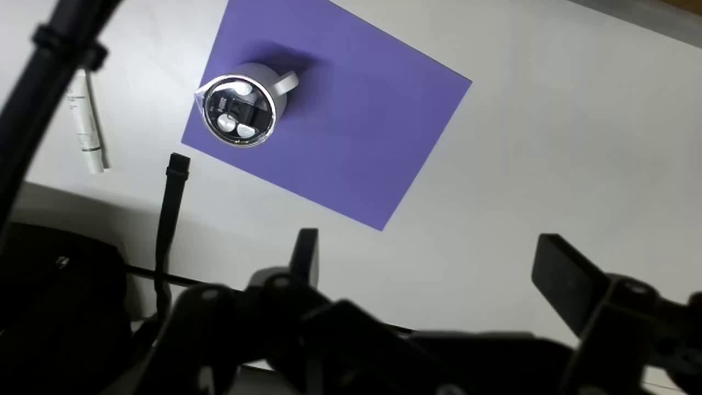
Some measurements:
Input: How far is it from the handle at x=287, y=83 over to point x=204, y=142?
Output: 18.6 cm
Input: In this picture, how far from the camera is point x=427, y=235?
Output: 64.9 cm
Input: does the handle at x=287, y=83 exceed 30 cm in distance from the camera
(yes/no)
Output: yes
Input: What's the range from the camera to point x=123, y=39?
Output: 51.5 cm
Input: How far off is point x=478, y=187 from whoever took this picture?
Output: 61.3 cm
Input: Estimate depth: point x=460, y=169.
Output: 59.9 cm
